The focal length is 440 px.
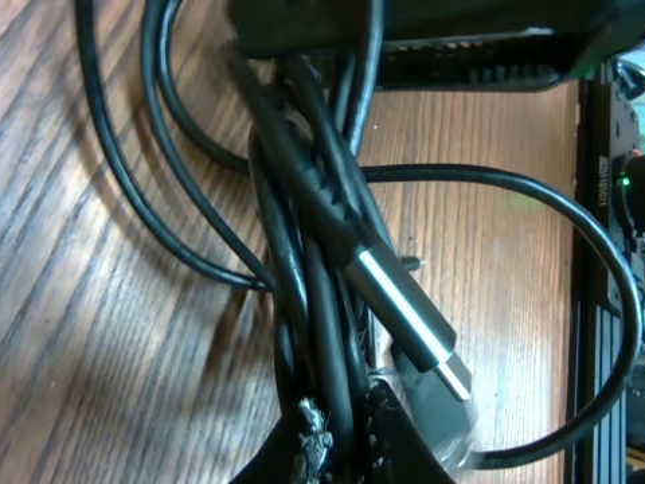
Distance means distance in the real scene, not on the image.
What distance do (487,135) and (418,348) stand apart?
225 mm

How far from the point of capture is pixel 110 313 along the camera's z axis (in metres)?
0.14

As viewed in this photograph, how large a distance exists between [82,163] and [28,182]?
15mm

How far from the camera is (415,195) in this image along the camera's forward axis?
0.23 meters

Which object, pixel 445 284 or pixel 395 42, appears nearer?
pixel 395 42

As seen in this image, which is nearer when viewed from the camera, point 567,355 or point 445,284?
point 445,284

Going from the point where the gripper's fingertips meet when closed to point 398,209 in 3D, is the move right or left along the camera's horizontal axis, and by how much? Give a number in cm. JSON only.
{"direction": "right", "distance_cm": 3.2}

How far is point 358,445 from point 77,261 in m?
0.10

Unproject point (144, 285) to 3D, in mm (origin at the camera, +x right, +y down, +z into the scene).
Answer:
(-56, 14, 143)

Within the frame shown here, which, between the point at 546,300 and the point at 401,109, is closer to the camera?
the point at 401,109

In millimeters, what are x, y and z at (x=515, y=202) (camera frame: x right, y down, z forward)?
(132, -27, 289)

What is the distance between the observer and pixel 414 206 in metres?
0.23

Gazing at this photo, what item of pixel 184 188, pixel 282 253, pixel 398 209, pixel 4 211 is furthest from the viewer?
pixel 398 209

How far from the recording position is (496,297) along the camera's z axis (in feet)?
0.87

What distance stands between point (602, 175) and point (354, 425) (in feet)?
1.13

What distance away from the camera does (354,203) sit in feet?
0.29

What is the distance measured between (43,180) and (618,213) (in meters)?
0.36

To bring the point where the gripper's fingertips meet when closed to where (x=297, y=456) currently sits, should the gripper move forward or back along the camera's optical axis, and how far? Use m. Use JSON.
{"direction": "back", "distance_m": 0.034}

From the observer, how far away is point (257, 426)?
0.16 meters

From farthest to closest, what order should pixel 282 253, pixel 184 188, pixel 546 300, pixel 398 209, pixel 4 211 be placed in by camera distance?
pixel 546 300 → pixel 398 209 → pixel 184 188 → pixel 4 211 → pixel 282 253

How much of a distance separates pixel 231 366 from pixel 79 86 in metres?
0.10

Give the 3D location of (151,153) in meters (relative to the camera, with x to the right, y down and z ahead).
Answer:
(-0.056, -0.029, 0.148)

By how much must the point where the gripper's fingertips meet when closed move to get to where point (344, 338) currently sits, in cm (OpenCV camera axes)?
(-0.2, -1.5, -0.7)

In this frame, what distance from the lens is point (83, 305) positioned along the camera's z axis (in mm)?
132

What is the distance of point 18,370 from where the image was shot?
12.2 cm

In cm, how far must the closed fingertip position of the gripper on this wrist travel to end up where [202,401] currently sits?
7.5

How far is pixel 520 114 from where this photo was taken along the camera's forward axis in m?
0.31
